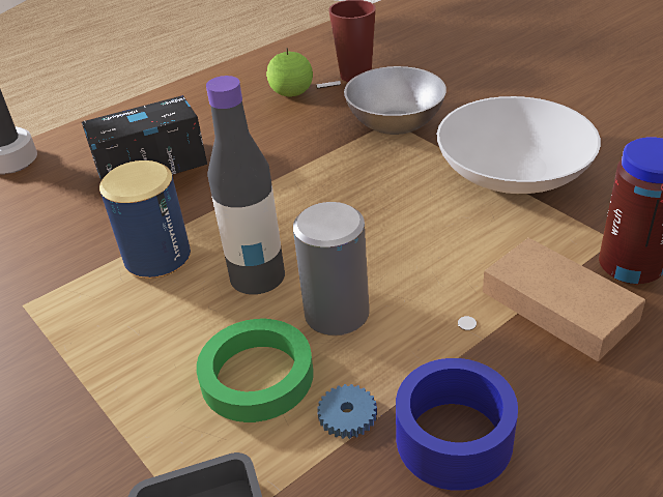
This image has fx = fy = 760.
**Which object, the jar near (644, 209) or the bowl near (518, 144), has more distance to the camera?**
the bowl

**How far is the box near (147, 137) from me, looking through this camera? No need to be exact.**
about 37 in

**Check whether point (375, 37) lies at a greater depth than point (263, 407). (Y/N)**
Y

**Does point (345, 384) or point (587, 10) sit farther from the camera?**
point (587, 10)

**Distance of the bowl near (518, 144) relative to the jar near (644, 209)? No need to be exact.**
about 12 in

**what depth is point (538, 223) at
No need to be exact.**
about 34 in

